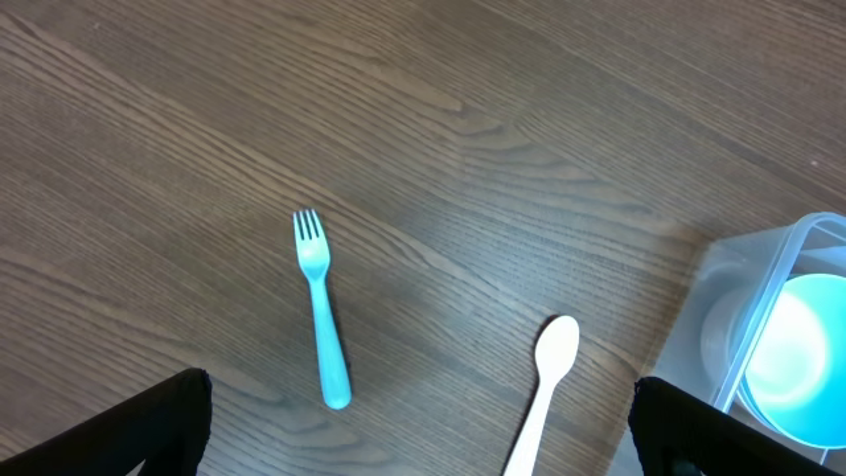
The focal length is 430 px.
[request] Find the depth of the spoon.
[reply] Roughly 34.7 cm
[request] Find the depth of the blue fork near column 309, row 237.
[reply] Roughly 34.5 cm
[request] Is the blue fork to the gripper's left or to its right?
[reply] Left
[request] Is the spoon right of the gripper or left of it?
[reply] Right
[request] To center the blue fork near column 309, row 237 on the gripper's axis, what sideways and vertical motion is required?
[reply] Left 9.2 cm, down 7.8 cm
